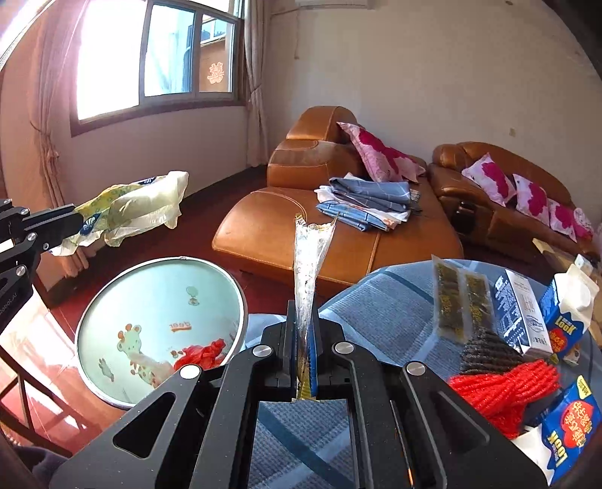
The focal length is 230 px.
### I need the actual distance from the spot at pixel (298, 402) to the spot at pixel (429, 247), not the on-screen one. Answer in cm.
~76.3 centimetres.

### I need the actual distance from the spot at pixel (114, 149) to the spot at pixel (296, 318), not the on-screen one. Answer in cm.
~160.2 centimetres.

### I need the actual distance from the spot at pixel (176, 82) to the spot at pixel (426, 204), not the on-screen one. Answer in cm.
~202.2 centimetres.

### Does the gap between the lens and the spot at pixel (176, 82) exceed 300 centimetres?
No.

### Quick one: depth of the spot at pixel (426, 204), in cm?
~109.6 centimetres.

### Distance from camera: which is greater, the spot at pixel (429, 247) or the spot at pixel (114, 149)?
The spot at pixel (114, 149).

